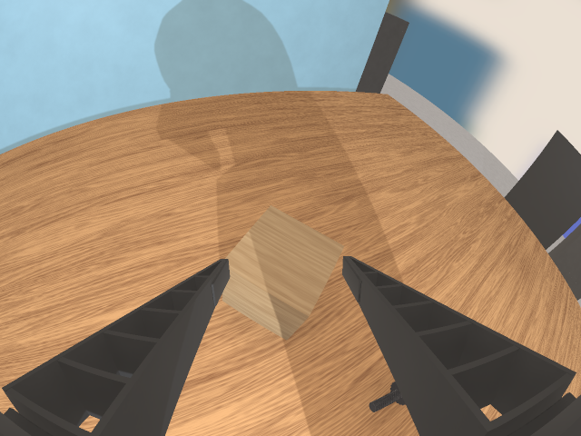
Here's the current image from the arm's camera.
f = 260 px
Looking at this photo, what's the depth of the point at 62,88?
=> around 33.1 centimeters
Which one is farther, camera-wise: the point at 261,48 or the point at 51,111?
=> the point at 261,48
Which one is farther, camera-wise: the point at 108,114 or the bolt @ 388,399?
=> the point at 108,114
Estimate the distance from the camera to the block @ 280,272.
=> around 16.4 centimeters
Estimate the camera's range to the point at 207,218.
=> around 26.0 centimeters
